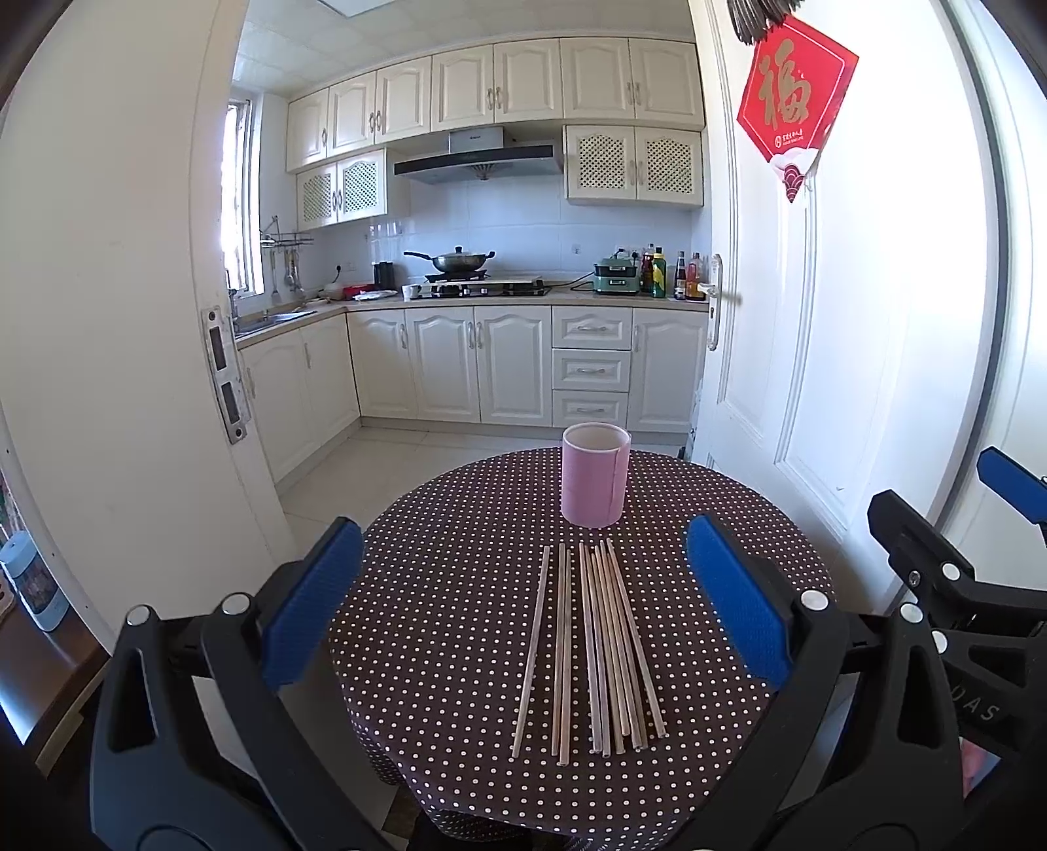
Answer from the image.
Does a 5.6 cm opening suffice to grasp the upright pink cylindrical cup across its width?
no
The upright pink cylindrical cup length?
About 13.1 cm, I think.
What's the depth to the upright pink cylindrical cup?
Roughly 44.9 cm.
